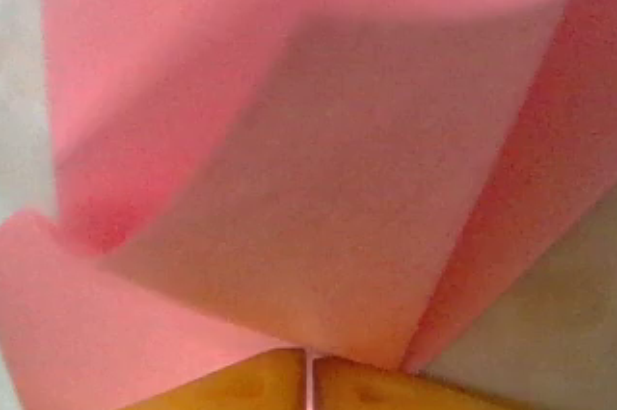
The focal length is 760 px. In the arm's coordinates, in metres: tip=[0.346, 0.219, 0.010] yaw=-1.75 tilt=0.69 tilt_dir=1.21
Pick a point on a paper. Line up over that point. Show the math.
Paper: pixel (301, 95)
Where the gripper would land: (324, 385)
Offset right in the picture ≈ -0.002 m
Offset up in the picture ≈ 0.038 m
Picture right, in the arm's axes = (cos(yaw), sin(yaw)) = (cos(-1.75), sin(-1.75)) = (-0.178, -0.984)
Picture up, in the arm's axes = (-sin(yaw), cos(yaw)) = (0.984, -0.178)
Move = offset right × picture right + offset up × picture up = -0.002 × (-0.178, -0.984) + 0.038 × (0.984, -0.178) = (0.038, -0.005) m
Goal = tip + move = (0.346, 0.219) + (0.038, -0.005) = (0.384, 0.214) m
Length of the move = √(0.038² + (-0.005)²) = 0.038 m
Lined up to begin with (within 0.02 m)? 0.038 ≥ 0.02, so no
